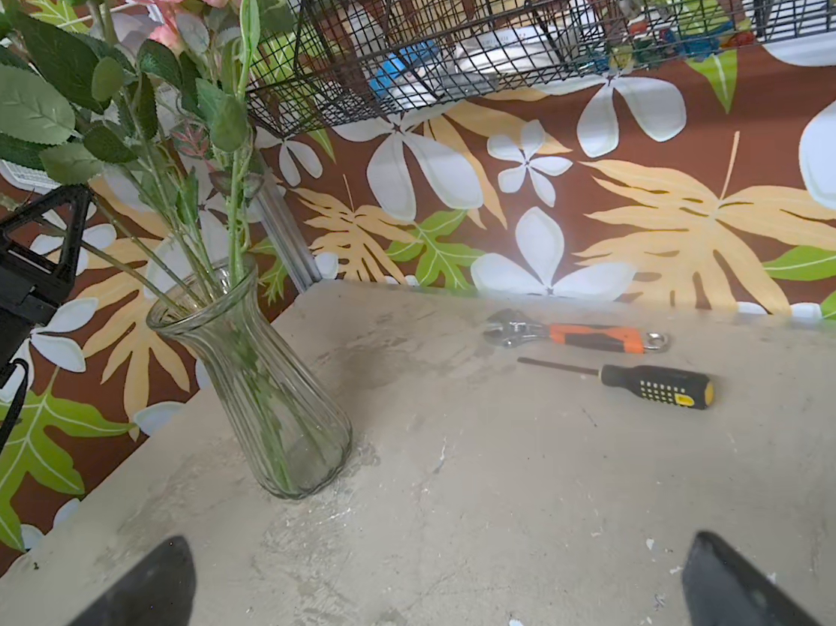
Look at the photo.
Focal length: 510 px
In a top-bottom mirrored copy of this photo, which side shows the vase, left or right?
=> left
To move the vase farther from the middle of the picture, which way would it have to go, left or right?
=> left
